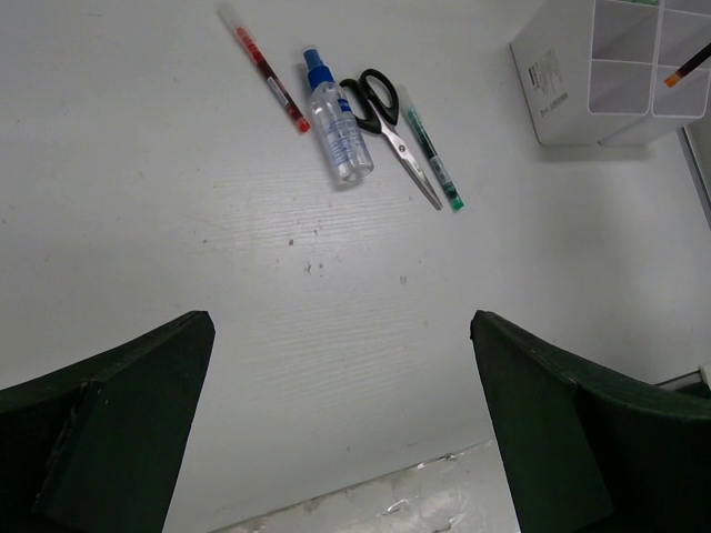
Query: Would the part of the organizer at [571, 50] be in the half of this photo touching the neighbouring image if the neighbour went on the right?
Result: Yes.
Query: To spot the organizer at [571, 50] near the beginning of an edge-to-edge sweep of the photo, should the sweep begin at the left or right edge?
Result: Right.
